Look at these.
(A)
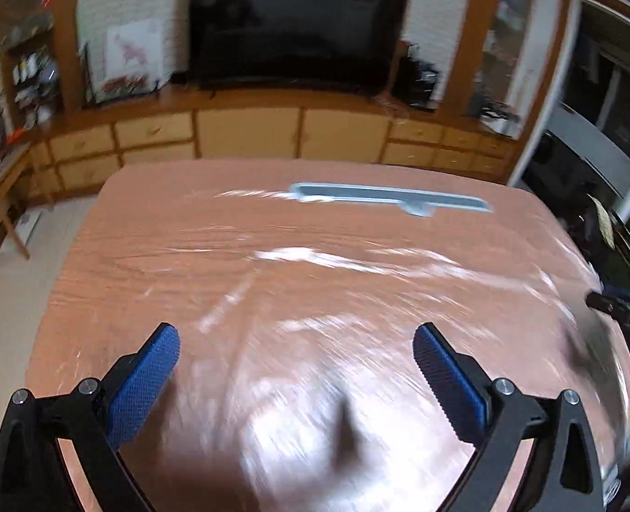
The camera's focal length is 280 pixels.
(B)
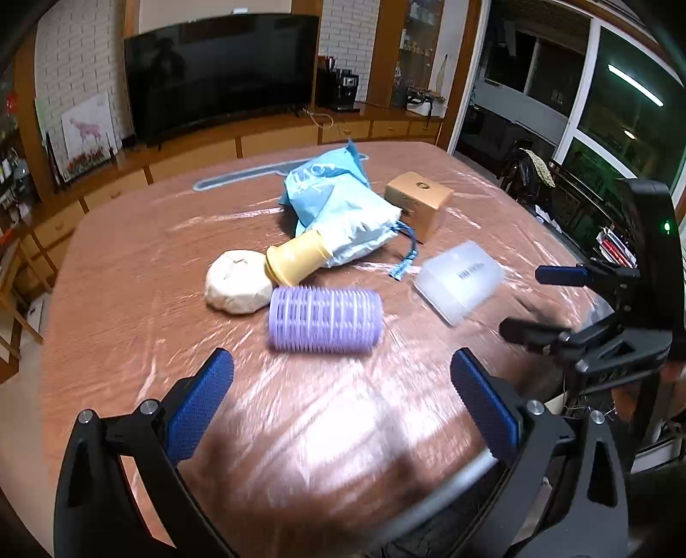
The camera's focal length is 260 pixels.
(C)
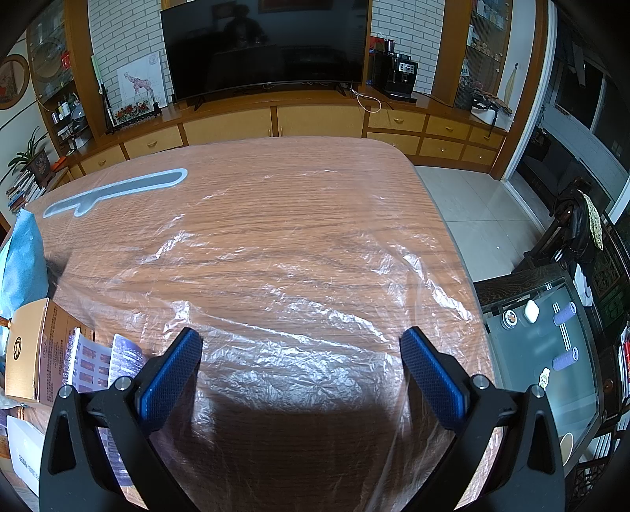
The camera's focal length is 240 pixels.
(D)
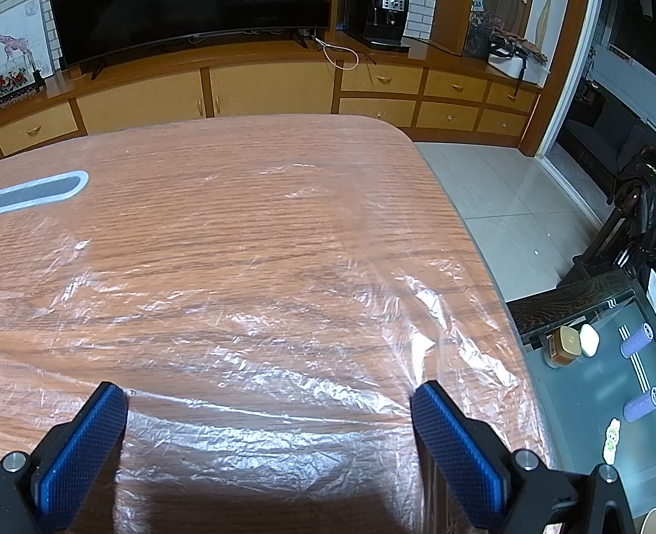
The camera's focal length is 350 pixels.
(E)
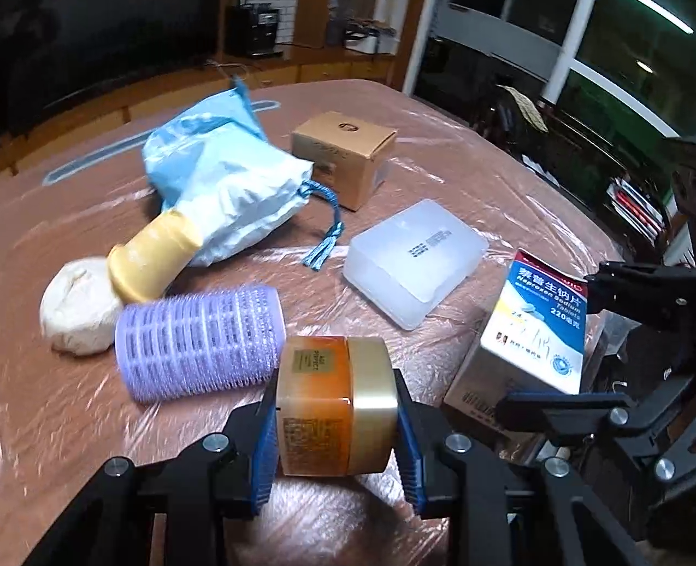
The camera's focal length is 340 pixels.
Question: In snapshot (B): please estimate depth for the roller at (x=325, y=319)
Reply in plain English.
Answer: I'd estimate 6.2 inches.

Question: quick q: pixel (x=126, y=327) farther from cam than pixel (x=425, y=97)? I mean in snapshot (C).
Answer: No

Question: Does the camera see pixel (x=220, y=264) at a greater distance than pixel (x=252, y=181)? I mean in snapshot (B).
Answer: No

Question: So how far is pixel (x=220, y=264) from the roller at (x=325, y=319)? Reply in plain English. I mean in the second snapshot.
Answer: Around 3.7 inches, point to point.

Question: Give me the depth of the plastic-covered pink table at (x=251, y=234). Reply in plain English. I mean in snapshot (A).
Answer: 9.2 inches, roughly.

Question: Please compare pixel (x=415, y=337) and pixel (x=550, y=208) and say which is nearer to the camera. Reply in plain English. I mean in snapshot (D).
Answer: It's pixel (x=415, y=337).

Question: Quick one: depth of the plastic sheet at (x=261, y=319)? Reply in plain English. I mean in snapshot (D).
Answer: It's roughly 5.2 inches from the lens.

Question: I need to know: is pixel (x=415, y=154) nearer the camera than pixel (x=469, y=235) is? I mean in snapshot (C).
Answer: No

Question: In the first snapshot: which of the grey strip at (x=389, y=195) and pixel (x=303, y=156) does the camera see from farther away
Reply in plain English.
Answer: Pixel (x=303, y=156).

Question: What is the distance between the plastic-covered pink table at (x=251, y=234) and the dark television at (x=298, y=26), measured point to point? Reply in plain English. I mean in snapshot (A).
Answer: Looks like 59.0 inches.

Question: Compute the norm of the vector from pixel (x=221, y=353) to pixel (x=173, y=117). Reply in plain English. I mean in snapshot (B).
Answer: I'd say 67.7 inches.

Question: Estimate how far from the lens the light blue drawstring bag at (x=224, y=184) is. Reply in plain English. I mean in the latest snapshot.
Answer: Approximately 6.3 inches.

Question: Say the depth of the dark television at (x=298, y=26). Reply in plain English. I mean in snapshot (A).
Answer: Depth: 44.9 inches.

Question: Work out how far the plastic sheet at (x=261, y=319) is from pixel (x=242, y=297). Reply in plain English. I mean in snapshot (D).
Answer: About 0.5 inches, straight-line.

